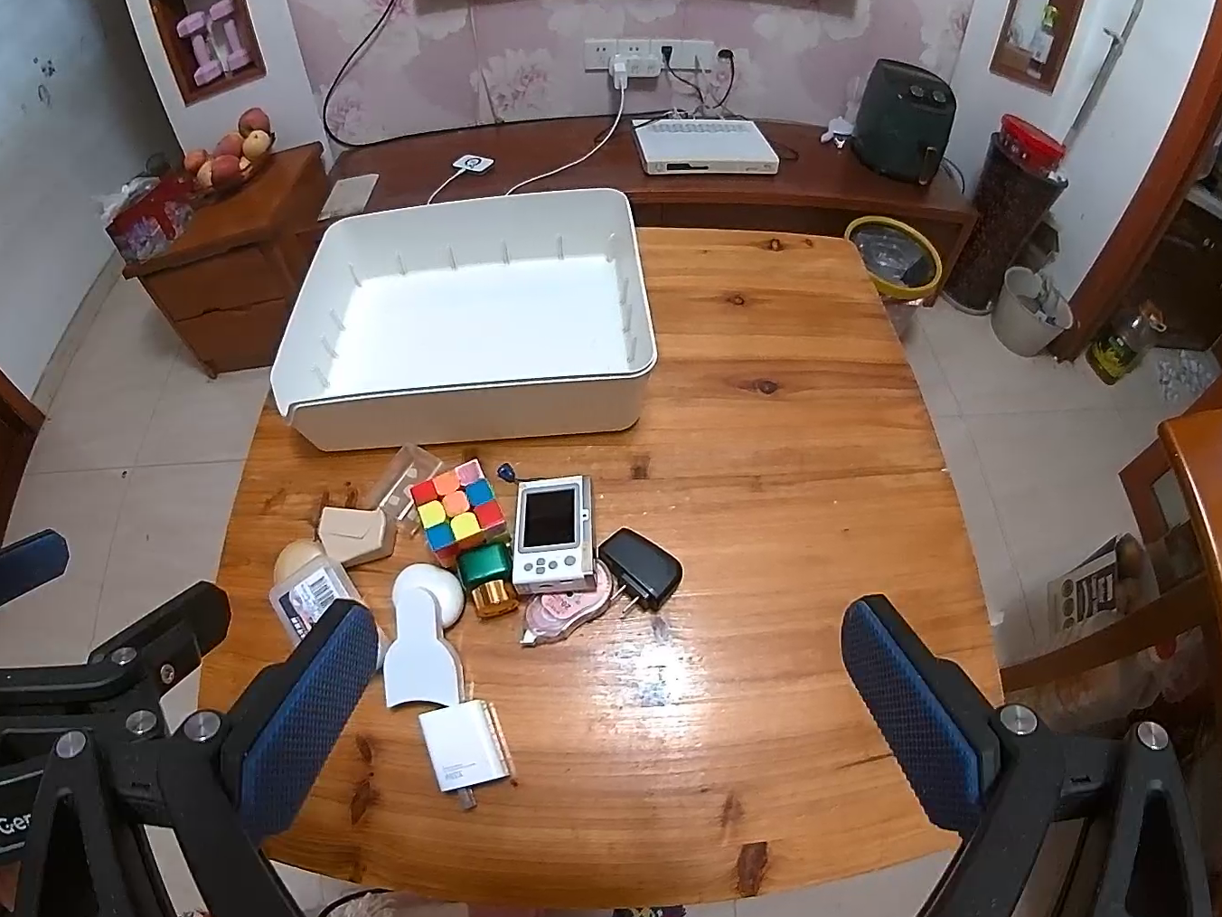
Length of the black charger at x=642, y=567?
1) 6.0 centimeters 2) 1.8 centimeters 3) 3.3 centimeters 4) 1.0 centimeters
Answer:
1)
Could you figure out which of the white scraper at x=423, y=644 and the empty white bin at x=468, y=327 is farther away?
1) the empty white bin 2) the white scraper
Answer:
1)
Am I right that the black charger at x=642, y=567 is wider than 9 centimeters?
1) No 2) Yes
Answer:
1)
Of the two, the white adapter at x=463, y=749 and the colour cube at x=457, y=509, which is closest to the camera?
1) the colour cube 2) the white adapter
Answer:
2)
